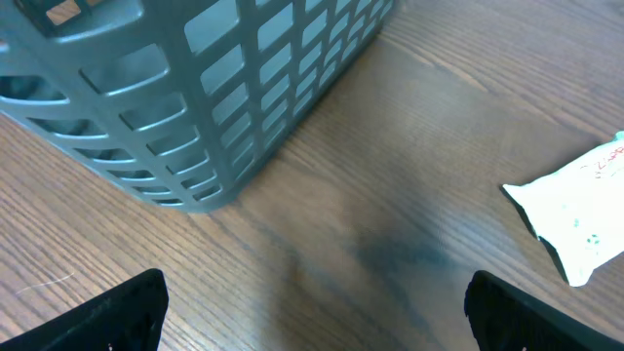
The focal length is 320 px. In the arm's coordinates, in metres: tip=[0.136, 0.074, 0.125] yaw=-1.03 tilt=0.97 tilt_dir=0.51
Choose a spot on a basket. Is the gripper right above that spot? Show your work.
Basket: pixel (168, 87)
Spot straight below the gripper: (302, 325)
Error right in the picture ≈ -0.054 m
Error up in the picture ≈ 0.066 m
Picture right, in the arm's axes = (cos(yaw), sin(yaw)) = (cos(-1.03), sin(-1.03)) = (0.515, -0.857)
Picture up, in the arm's axes = (-sin(yaw), cos(yaw)) = (0.857, 0.515)
Move = error right × picture right + error up × picture up = -0.054 × (0.515, -0.857) + 0.066 × (0.857, 0.515) = (0.029, 0.080) m
Target = tip + move = (0.136, 0.074) + (0.029, 0.080) = (0.165, 0.154) m
Distance to move = √(0.029² + 0.080²) = 0.085 m
Lined up (within 0.02 m)? 0.085 ≥ 0.02, so no
